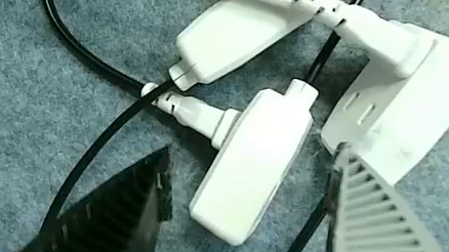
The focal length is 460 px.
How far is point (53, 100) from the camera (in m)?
0.176
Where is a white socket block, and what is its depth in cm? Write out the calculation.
Pixel: (392, 117)
Edges: (363, 70), (441, 135)
Apparent size = sqrt((441 - 363)**2 + (135 - 70)**2) = 102 px
Actual size ~ 3.0 cm
Depth = focal length * actual size / apparent size = 460 * 3.0 / 102 = 13.5 cm
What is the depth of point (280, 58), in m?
0.164
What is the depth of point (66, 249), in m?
0.091
